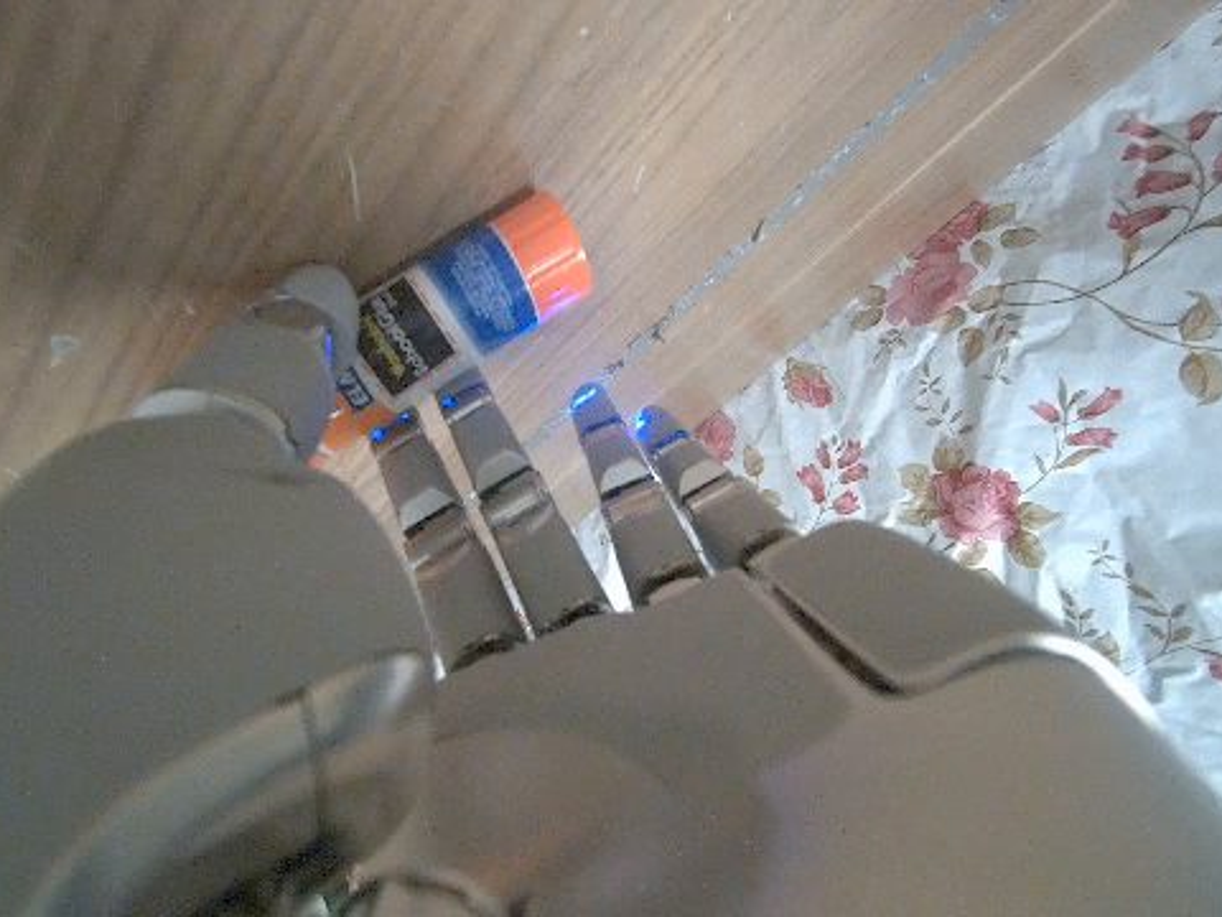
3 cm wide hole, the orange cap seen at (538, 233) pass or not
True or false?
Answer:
True
